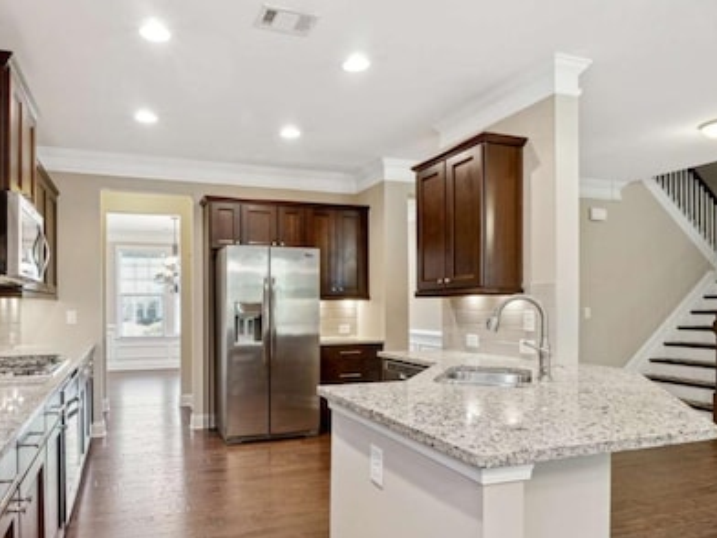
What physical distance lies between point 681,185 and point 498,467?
7389 mm

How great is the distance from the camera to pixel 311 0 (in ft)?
8.57

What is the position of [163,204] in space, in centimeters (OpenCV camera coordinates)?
(-253, -82, 666)

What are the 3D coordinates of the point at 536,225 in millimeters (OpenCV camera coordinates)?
(1086, -248, 3467)

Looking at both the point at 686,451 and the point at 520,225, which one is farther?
the point at 686,451

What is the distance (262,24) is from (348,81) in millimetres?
858

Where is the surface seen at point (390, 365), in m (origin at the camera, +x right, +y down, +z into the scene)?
(0.23, 0.74, 4.00)

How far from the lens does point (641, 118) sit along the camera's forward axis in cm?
448

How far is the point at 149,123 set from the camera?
4111 millimetres

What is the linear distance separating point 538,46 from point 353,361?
3.18 m

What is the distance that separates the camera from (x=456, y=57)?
325 cm

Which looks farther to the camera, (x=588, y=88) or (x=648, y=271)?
(x=648, y=271)

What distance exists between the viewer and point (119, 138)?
14.6ft

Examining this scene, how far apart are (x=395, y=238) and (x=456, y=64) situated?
2359mm

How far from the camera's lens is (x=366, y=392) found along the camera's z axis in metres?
2.05

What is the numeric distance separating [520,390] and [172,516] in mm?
2094

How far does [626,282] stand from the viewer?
672cm

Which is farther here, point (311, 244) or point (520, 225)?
point (311, 244)

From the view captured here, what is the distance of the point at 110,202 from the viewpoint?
6.47 m

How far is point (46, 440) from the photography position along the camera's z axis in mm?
1955

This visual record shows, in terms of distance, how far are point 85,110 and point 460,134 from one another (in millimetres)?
2792

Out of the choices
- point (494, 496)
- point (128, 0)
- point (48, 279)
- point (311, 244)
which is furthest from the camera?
point (311, 244)

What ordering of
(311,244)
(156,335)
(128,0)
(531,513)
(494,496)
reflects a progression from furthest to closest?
(156,335), (311,244), (128,0), (531,513), (494,496)
